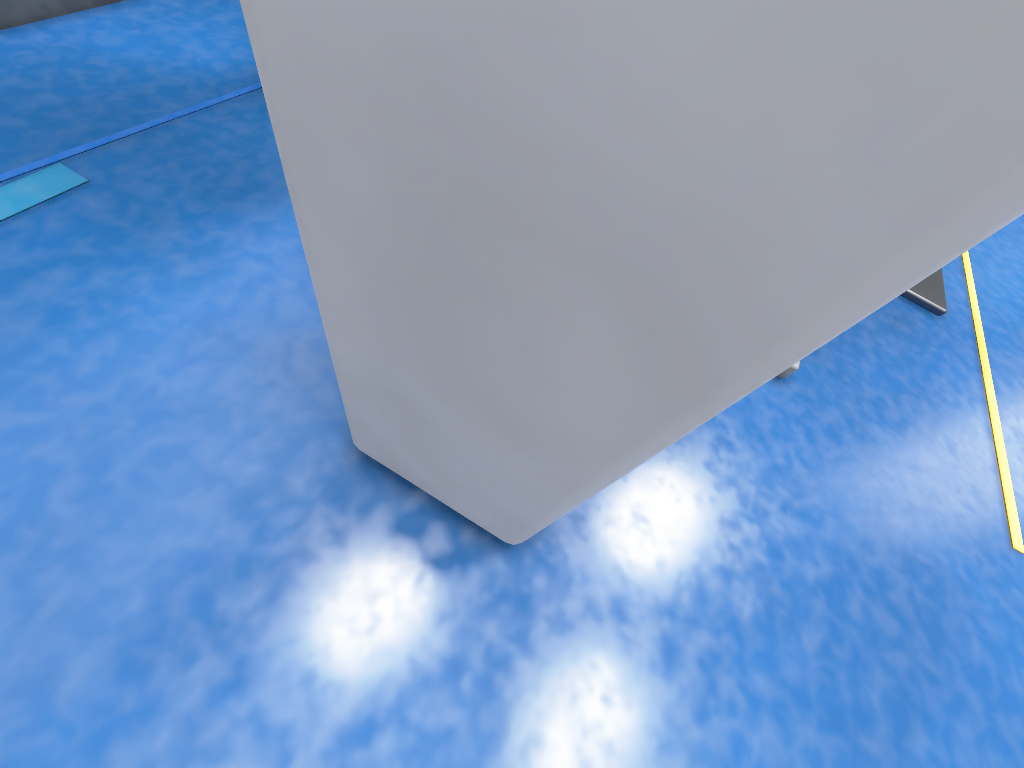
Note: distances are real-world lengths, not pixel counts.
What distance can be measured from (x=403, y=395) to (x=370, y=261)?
0.19 meters

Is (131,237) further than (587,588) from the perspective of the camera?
Yes

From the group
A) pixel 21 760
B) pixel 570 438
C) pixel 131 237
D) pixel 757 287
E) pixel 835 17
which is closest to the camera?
pixel 835 17

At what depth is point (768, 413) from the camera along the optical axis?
1036 millimetres

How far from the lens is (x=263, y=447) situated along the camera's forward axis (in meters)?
0.73

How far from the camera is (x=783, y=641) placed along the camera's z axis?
30.44 inches

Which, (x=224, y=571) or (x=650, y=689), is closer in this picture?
(x=224, y=571)

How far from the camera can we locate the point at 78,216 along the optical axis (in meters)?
0.87

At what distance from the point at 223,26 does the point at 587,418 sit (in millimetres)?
1763

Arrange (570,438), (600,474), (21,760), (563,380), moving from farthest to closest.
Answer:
1. (21,760)
2. (600,474)
3. (570,438)
4. (563,380)

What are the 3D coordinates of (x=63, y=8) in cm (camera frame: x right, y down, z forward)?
(-122.2, -102.3, 114.7)

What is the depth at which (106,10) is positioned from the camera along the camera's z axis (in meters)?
1.21

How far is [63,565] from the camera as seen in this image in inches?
23.39

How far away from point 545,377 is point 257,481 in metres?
0.62

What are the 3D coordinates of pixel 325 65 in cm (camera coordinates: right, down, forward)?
(-9.4, -16.1, 21.2)

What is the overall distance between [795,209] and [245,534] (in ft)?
2.59

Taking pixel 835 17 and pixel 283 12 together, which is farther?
pixel 283 12

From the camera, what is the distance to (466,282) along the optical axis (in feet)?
0.92

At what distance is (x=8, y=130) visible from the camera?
929 mm

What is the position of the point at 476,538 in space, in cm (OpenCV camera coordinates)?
(-6.2, 27.1, 73.8)

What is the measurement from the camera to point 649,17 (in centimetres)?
14.0

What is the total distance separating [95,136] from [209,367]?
27.89 inches

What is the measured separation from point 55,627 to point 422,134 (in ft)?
2.63
